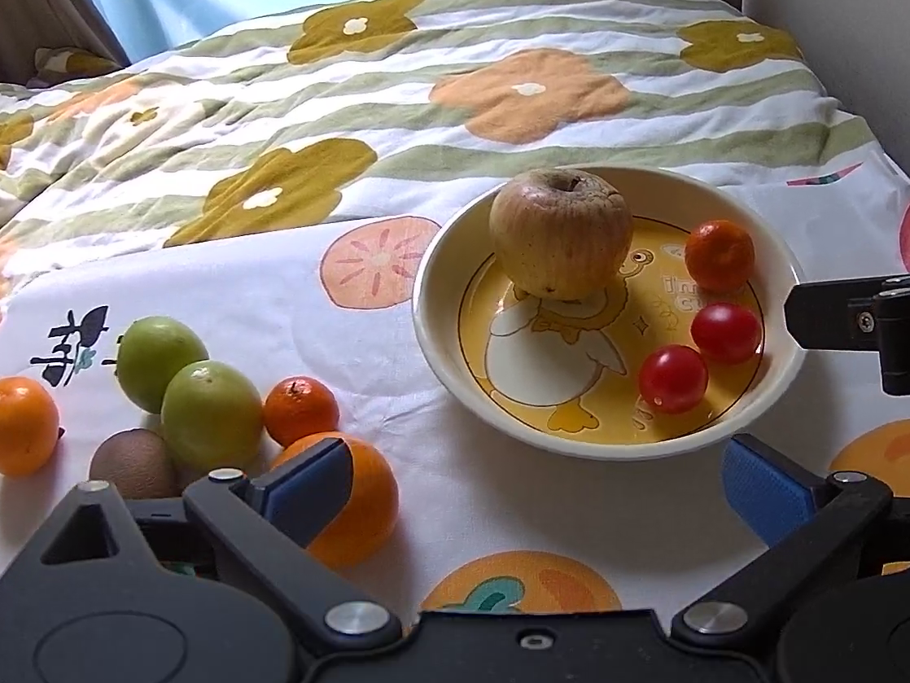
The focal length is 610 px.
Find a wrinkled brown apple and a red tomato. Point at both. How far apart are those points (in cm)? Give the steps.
Wrinkled brown apple: pixel (557, 224), depth ≈ 28.3 cm
Red tomato: pixel (671, 378), depth ≈ 26.3 cm
Offset in the image plane ≈ 8.6 cm
Depth offset = 28.3 - 26.3 = 2.0 cm
Distance = √(offset in the image plane² + depth offset²) = √(8.6² + 2.0²) = 8.8 cm
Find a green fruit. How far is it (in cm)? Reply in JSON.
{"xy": [155, 349], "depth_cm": 26.6}
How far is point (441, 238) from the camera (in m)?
0.325
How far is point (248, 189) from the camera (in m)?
0.739
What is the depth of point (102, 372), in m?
0.313
